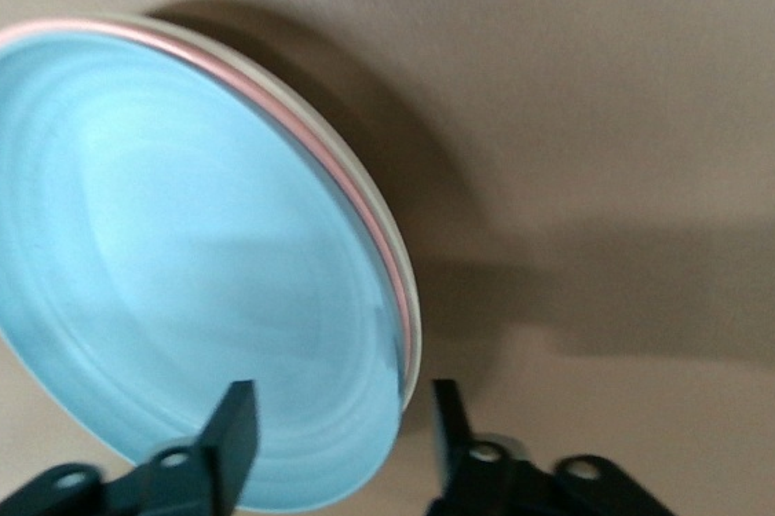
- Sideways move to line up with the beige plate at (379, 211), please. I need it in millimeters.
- 11 millimeters right
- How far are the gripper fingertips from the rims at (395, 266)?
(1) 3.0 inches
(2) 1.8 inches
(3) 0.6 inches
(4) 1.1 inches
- (2) 1.8 inches
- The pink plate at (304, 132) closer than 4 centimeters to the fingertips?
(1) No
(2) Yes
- (1) No
